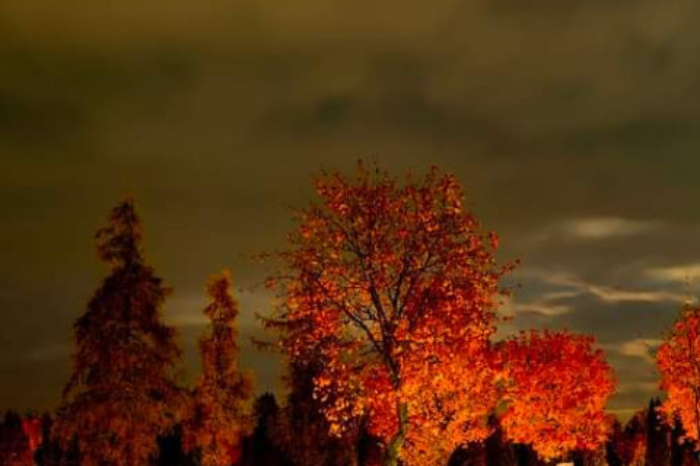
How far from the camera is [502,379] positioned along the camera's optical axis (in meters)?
66.1

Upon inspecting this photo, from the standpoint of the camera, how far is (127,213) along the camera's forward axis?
67.9 m

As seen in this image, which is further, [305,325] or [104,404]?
[104,404]

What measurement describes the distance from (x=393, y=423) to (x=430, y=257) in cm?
664

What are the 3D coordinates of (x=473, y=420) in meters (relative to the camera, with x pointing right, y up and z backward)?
(5.79, -8.82, -66.41)

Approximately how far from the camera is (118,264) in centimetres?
6860

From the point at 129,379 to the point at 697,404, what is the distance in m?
37.4

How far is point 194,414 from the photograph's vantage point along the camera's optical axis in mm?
75899

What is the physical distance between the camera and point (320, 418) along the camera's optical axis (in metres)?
80.1

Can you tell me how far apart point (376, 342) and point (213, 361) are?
31.7m

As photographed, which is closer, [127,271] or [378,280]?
[378,280]

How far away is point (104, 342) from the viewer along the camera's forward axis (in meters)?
68.1

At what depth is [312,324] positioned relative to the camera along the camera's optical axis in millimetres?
45915

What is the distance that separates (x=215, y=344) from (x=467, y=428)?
16.0 metres

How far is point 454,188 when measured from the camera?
4666 centimetres

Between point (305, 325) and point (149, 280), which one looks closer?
point (305, 325)

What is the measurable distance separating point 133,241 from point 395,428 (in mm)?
24458

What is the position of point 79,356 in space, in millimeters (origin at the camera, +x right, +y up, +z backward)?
(-12765, -5871, -68675)

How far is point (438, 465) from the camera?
70.8 metres

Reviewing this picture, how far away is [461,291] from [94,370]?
27.7 m

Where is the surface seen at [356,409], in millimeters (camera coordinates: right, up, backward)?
(216, -5778, -46308)
